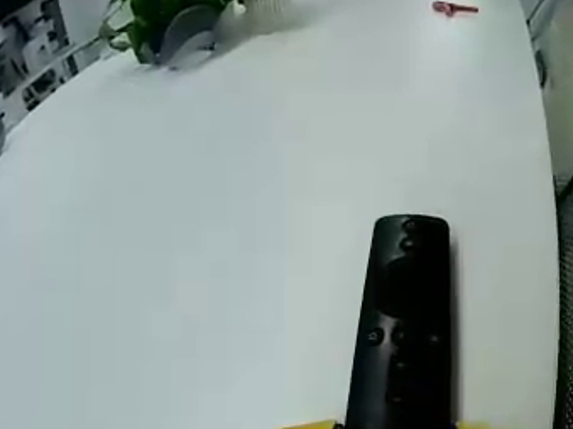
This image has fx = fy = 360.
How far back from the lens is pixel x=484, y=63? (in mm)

320 millimeters

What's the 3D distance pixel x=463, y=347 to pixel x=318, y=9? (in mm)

672 millimeters

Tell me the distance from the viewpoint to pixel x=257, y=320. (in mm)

165 millimeters

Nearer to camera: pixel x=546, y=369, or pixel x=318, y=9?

Pixel x=546, y=369

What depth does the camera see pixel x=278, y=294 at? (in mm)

172 millimeters

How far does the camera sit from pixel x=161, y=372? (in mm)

157 millimeters

